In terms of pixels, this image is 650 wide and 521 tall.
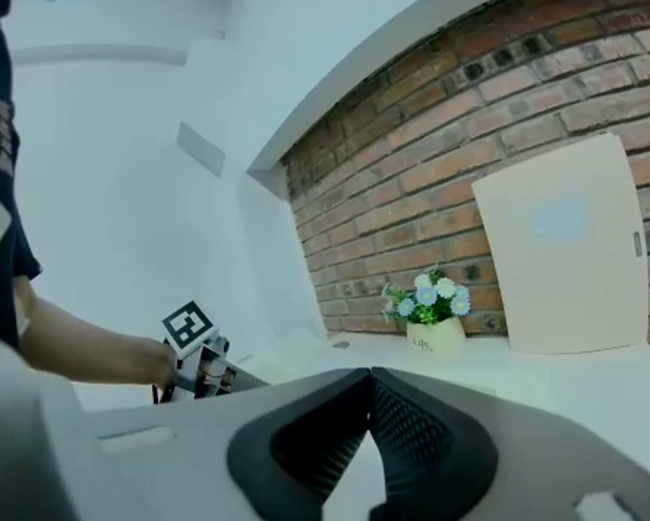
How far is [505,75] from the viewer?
0.838ft

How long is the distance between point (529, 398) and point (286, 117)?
0.777 metres

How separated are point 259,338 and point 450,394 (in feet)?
2.503

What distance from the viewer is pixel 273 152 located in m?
0.721

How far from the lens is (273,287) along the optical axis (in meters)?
0.781

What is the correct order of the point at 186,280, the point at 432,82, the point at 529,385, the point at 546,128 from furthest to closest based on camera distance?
the point at 186,280, the point at 432,82, the point at 546,128, the point at 529,385

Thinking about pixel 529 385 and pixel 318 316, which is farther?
pixel 318 316

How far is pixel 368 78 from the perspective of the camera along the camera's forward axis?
0.491 meters

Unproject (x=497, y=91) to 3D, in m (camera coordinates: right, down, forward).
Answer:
(0.311, -0.332, 0.279)

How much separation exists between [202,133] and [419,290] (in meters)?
0.867

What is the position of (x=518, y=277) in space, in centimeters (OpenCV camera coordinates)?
(30.8, 2.9, 27.1)

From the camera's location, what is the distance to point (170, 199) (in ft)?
2.430

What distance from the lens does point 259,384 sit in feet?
0.876

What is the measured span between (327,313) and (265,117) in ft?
2.267

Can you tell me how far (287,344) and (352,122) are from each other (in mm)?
606

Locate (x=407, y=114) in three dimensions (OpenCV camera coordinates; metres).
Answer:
(0.180, -0.344, 0.438)

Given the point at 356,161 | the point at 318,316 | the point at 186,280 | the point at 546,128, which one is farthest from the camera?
the point at 318,316

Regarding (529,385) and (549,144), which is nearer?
(529,385)

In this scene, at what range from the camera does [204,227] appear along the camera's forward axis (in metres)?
0.793

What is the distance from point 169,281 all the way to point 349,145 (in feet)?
2.323

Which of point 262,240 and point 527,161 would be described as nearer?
point 527,161

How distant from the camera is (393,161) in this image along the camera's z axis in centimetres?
49.4

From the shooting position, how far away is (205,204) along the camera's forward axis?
0.814 metres
